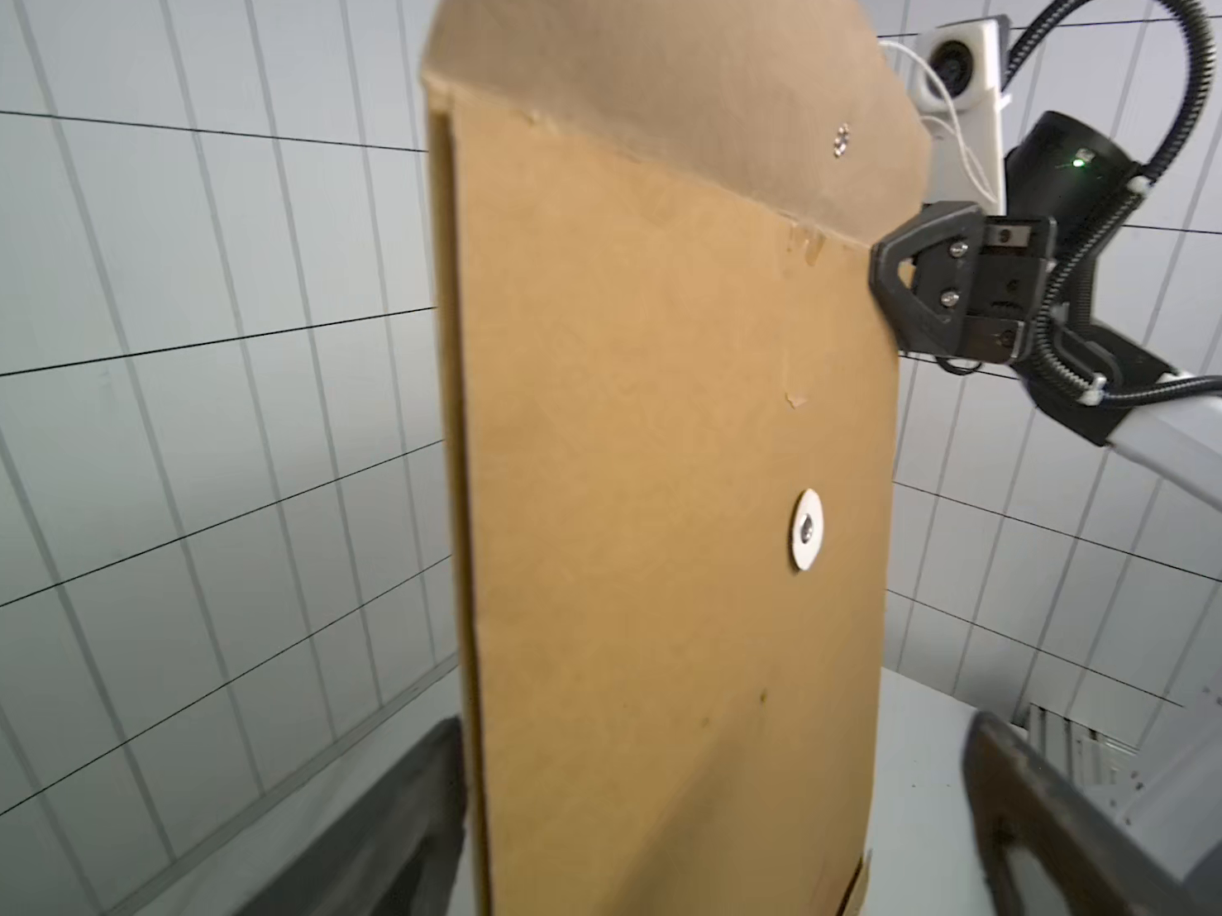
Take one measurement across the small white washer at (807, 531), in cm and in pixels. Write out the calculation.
Real size: about 2.8 cm
Edges: (807, 489), (807, 569)
Size in pixels = 569 - 489 = 80 px
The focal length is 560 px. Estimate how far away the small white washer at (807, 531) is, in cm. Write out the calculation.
Distance = focal length * real size / size in pixels = 560 * 2.8 / 80 = 19.6 cm
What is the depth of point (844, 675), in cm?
24.9
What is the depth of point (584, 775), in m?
0.103
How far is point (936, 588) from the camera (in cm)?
78.9
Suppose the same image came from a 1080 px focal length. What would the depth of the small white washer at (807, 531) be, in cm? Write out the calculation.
Distance = focal length * real size / size in pixels = 1080 * 2.8 / 80 = 37.8 cm
